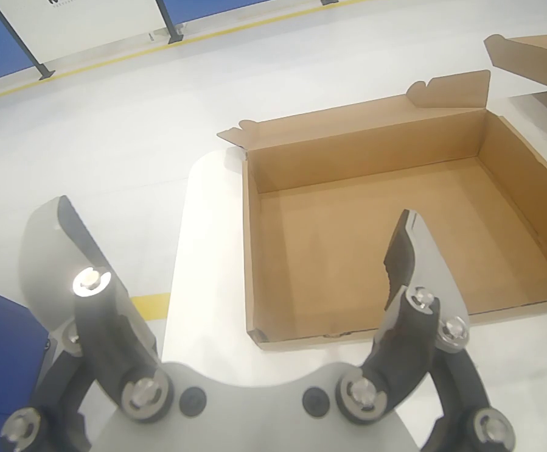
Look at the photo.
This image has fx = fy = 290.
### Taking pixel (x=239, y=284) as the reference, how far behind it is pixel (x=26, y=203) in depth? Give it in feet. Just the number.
4.3

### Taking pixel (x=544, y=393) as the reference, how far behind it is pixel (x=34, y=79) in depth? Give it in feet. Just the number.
8.3

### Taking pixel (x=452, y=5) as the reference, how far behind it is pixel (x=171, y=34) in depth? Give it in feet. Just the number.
1.7

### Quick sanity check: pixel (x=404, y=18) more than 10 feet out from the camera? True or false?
false

